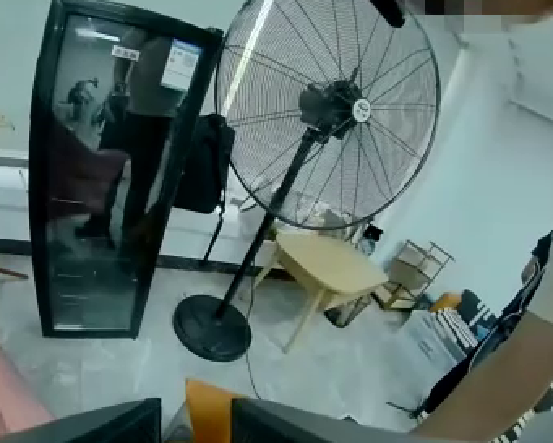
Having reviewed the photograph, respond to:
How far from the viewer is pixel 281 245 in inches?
48.19

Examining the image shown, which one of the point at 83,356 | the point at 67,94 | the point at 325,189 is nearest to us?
the point at 67,94

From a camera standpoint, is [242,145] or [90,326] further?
[242,145]

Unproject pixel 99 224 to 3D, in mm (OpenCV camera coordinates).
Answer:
(-461, -13, 543)

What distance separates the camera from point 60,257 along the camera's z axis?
1.647 feet

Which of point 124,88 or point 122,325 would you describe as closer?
point 124,88

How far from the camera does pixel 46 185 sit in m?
0.422

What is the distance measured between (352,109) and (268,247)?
3.086 ft

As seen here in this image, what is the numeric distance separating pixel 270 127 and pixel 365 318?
166.7 centimetres

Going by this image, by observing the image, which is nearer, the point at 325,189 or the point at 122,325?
the point at 122,325

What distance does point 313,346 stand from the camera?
4.482 ft

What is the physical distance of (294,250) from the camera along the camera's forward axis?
124.0cm

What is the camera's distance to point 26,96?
719 millimetres

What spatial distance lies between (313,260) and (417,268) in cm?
193.9

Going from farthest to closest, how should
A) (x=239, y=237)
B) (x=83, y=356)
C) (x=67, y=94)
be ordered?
(x=239, y=237) > (x=83, y=356) > (x=67, y=94)

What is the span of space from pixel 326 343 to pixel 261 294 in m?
0.519

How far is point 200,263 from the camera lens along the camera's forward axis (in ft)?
4.663

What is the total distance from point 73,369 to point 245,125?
148.5 cm

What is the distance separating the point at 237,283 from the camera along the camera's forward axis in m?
1.006

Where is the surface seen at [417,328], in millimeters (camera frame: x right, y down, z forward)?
(1403, 923, 2196)

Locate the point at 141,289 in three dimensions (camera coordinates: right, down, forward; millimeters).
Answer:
(-444, 218, 707)

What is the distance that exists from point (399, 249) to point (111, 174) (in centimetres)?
264.5

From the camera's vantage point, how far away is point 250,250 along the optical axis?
0.971m
